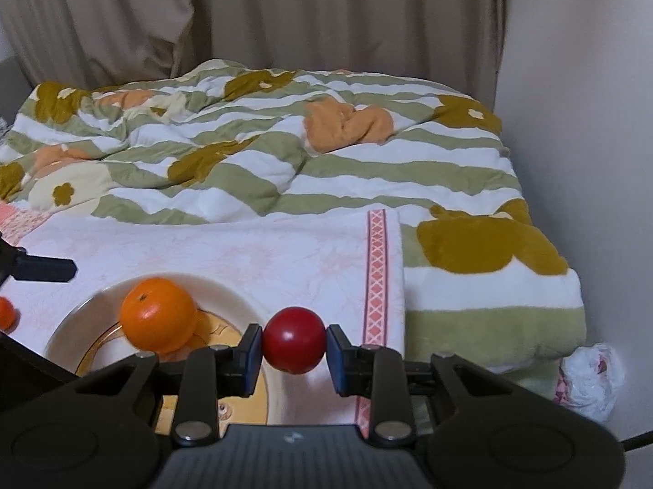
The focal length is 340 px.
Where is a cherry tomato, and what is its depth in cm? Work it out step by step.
Position in the image: (294, 336)
Edges: (294, 307), (294, 374)
Span in the image = 374 - 307 = 67 px
Actual span: about 2.9 cm
Depth = focal length * actual span / span in the image = 340 * 2.9 / 67 = 14.7 cm
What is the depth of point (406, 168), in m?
0.673
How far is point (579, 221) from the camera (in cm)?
56.1
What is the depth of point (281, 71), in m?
1.140
